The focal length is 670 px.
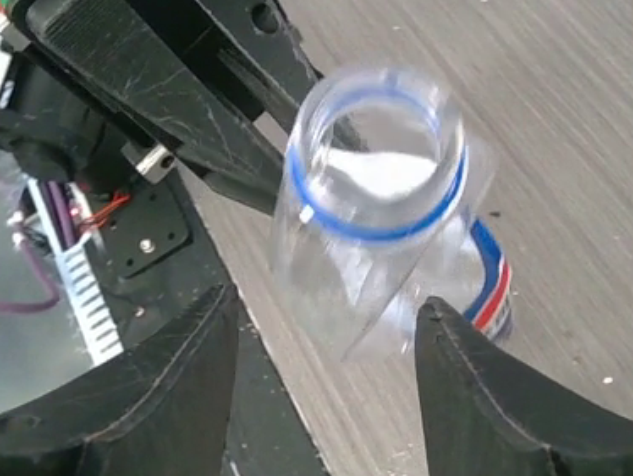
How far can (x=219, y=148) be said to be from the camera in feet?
0.638

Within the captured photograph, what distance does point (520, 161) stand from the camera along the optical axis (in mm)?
476

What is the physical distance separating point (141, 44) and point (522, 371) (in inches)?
5.26

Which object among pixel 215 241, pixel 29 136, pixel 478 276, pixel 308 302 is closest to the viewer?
pixel 308 302

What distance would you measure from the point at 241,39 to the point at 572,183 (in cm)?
34.0

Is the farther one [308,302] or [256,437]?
[256,437]

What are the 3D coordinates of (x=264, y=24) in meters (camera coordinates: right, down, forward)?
(-0.015, -0.063, 0.194)

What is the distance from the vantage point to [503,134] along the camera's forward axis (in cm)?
48.6

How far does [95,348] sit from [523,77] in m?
0.394

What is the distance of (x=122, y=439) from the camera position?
0.072 metres

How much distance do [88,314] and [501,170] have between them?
13.49 inches

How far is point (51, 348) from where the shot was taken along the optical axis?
1.776ft

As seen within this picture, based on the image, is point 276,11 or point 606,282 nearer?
point 276,11

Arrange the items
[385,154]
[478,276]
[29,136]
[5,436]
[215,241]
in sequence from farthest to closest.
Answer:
[215,241], [29,136], [478,276], [385,154], [5,436]

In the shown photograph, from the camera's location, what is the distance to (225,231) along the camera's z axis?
1.731 ft

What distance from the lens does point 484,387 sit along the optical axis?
90 millimetres

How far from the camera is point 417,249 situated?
0.126 metres

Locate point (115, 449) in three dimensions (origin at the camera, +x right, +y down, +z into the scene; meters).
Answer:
(-0.021, 0.022, 0.070)

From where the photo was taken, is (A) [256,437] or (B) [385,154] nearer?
(B) [385,154]

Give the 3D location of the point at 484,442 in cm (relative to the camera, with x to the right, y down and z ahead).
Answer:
(2.1, 2.5, 8.1)

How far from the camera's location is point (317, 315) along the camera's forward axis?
150 millimetres

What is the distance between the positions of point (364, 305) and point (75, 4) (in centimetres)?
10.4
